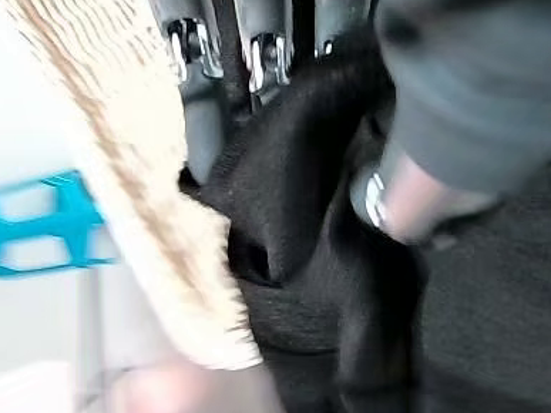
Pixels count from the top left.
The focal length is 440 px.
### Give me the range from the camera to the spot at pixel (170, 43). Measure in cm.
Seen from the camera, the spot at pixel (170, 43) lies at a depth of 12.1 cm.

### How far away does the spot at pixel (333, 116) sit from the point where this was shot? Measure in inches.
The spot at pixel (333, 116) appears at a camera distance of 4.4 in.

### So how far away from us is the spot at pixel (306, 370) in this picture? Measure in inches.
From where the picture was taken, the spot at pixel (306, 370) is about 5.9 in away.

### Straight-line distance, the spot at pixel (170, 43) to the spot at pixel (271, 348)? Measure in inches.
distance from the spot at pixel (170, 43) to the spot at pixel (271, 348) is roughly 4.0 in

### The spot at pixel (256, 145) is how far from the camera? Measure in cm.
The distance between the lens and the spot at pixel (256, 145) is 12.1 cm.

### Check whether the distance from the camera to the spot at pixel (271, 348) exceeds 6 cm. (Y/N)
Y.

